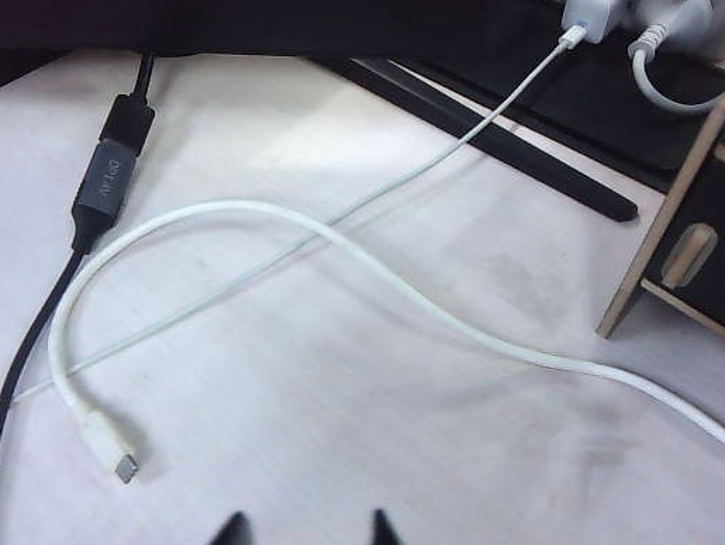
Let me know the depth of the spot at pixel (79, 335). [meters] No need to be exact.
0.28 m
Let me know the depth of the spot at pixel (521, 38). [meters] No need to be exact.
0.39 m
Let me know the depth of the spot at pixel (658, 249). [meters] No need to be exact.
0.22 m
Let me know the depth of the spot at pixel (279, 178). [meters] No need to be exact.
0.33 m
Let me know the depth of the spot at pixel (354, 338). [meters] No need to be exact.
0.27 m
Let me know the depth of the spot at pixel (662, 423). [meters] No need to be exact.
0.25 m
